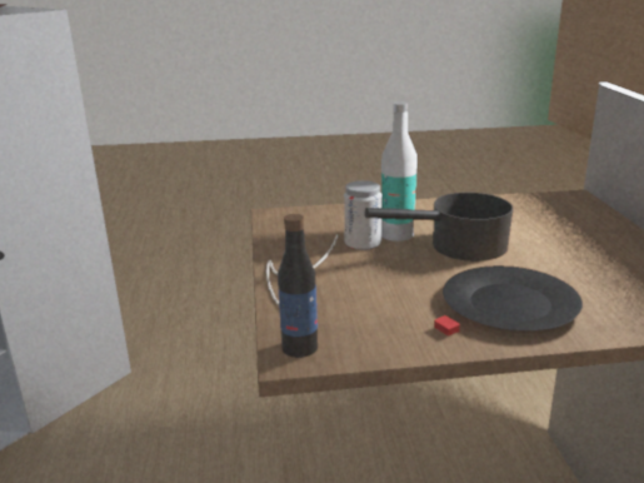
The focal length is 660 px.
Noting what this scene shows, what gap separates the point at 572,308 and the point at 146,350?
190.4cm

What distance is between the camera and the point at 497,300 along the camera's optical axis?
1214mm

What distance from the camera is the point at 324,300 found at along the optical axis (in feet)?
4.073

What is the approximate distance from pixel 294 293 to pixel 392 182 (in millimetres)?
506

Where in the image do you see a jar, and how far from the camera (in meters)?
(354,214), 1.415 meters

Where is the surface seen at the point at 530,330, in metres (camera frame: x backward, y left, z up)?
(-1.122, -0.359, -0.154)

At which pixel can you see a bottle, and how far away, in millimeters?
[296, 293], 1022 millimeters

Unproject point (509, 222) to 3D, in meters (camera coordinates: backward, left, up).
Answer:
(-1.383, -0.395, 0.041)

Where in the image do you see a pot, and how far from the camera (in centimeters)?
(462,232), 136.3 centimeters

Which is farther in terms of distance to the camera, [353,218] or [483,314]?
[353,218]

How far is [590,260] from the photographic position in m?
1.369

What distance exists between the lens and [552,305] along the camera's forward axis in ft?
3.904

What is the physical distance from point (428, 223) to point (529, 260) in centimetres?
28.7

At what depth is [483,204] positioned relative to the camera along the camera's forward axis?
4.903 feet

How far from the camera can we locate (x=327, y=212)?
1667 millimetres

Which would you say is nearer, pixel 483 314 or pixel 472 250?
pixel 483 314

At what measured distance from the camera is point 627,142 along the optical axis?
5.138 feet

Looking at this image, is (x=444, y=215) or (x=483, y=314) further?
(x=444, y=215)

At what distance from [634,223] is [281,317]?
0.963m

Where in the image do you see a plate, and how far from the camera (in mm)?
(513, 298), 1221 mm

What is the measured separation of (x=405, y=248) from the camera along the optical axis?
1.452m
